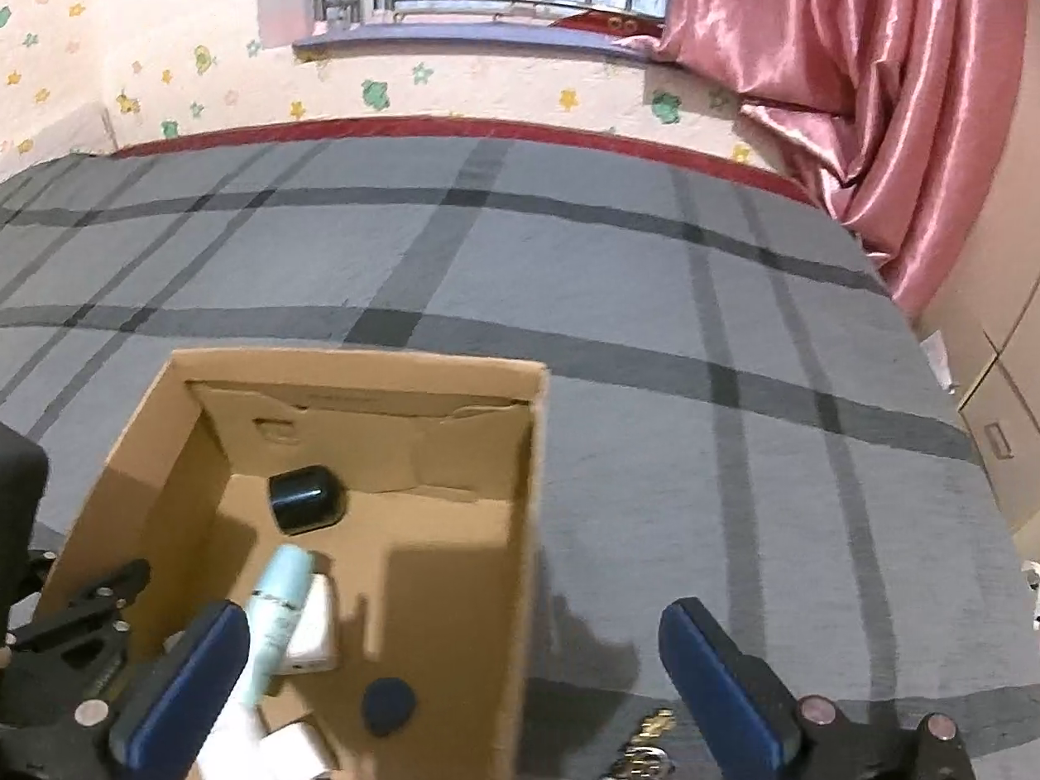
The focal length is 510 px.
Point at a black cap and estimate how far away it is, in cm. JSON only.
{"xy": [302, 496], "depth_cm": 29.1}
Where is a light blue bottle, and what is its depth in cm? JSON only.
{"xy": [277, 612], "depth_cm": 23.2}
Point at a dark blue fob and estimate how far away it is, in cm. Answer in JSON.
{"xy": [389, 705], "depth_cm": 24.2}
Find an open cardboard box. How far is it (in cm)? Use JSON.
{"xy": [352, 364], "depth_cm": 24.8}
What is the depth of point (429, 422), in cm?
27.3
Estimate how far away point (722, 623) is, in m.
0.268
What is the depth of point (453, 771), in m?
0.223
